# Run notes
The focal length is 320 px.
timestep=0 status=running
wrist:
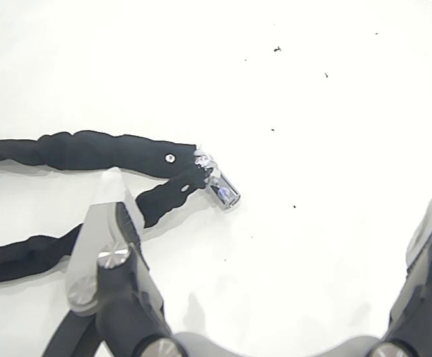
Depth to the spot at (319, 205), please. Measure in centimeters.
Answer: about 26.9 centimeters
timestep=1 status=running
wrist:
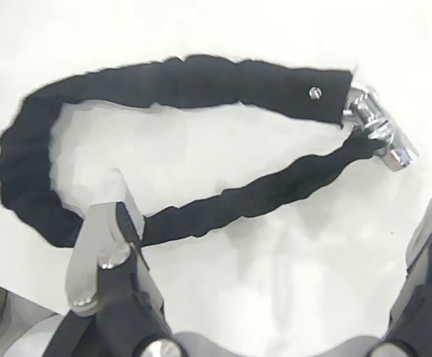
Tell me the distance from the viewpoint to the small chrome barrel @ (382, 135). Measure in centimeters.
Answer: about 14.7 centimeters
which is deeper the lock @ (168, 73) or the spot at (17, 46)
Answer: the spot at (17, 46)
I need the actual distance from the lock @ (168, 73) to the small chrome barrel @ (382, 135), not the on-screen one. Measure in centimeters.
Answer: about 13.3 centimeters
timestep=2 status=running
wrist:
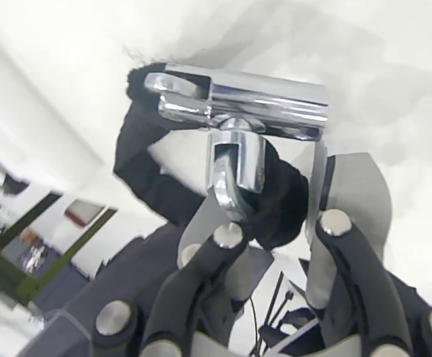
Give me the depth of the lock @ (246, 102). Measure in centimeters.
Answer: about 8.4 centimeters
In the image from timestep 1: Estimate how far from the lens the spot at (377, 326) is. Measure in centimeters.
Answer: about 19.2 centimeters
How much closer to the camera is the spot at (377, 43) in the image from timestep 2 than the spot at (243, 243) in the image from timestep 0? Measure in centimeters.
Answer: 15.5 centimeters
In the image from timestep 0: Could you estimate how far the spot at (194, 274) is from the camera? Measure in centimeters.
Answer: about 24.9 centimeters
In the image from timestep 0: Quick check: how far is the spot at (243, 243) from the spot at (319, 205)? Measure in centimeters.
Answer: about 7.4 centimeters
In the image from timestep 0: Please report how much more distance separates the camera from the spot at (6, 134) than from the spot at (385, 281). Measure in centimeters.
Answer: about 9.2 centimeters
